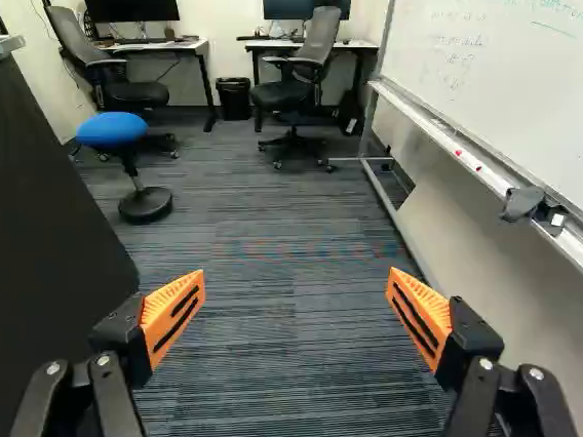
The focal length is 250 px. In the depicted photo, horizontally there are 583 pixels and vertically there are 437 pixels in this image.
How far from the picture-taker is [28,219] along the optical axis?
1.809 ft

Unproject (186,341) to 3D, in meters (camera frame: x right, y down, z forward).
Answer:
(-0.431, 0.502, 0.988)

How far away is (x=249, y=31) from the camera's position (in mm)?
2480

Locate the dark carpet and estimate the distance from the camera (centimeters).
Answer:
[281,230], 148.9 centimeters

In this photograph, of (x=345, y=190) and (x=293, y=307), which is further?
(x=345, y=190)

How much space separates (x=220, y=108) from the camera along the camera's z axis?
3.026 meters

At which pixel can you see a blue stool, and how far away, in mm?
(112, 128), 1157 mm

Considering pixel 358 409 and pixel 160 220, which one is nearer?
pixel 358 409

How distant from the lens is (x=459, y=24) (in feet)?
2.846

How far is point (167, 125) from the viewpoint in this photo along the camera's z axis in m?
2.715

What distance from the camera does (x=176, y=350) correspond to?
0.960 meters

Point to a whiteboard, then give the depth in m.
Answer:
(507, 56), 0.685 m

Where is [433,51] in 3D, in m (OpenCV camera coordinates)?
(0.599, -0.704, 1.021)

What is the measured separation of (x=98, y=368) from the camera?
0.099m

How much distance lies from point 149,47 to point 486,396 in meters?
2.870

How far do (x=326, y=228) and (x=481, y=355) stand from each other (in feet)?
4.606

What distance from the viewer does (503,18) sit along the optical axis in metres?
0.691

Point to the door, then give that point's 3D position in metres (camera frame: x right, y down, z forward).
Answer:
(24, 230), at (-0.602, 0.026, 0.531)

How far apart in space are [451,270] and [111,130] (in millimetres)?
1718

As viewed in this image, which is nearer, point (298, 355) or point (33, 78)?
point (298, 355)

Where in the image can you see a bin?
(232, 97)

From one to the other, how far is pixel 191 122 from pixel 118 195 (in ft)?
4.706
